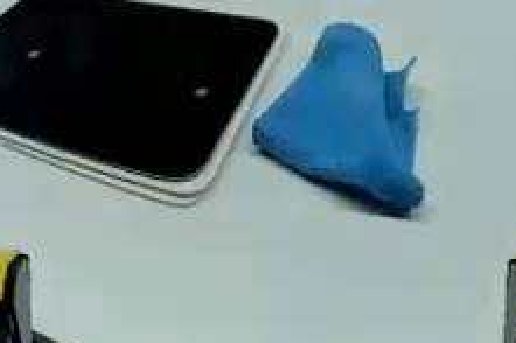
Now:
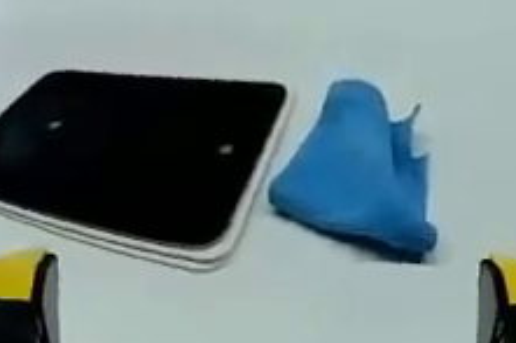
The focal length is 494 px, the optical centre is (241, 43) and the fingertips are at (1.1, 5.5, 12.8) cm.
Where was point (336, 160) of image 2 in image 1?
[326, 104]
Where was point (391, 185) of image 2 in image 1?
[380, 135]
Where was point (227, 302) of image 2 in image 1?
[204, 241]
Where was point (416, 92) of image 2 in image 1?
[412, 44]
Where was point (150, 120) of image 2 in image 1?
[135, 46]
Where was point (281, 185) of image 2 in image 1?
[266, 124]
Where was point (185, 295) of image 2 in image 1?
[161, 230]
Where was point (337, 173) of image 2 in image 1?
[326, 117]
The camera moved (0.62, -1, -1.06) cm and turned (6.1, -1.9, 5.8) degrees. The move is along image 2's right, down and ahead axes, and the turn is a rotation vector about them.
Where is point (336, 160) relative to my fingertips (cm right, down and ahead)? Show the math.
Match in image 1: (326, 104)
Lens distortion: too large to triangulate
Depth: about 24.7 cm
Right of the camera: about 4.9 cm
Down from the camera: about 6.1 cm
From the fingertips = (right, down, depth) - fingertips = (4.9, 6.1, 24.7) - (1.1, 5.5, 12.8) = (3.8, 0.6, 11.9) cm
Would the fingertips close on that exact spot? no
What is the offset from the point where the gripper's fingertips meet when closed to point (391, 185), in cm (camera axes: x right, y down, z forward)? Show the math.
Match in image 1: (380, 135)
Lens distortion: too large to triangulate
Depth: about 22.1 cm
Right of the camera: about 7.1 cm
Down from the camera: about 6.8 cm
From the fingertips = (right, down, depth) - fingertips = (7.1, 6.8, 22.1) - (1.1, 5.5, 12.8) = (6.0, 1.3, 9.3) cm
Would the fingertips close on that exact spot? no
